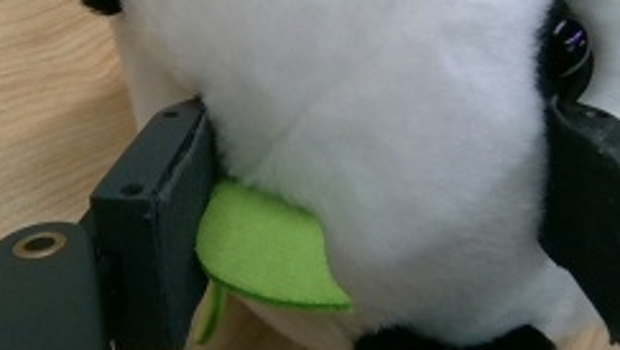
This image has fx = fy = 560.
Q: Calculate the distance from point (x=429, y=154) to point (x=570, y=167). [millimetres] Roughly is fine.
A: 20 mm
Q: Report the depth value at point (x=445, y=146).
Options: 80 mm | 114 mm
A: 80 mm
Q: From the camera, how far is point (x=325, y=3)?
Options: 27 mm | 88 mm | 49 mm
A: 88 mm
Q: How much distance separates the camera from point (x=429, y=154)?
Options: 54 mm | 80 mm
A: 80 mm
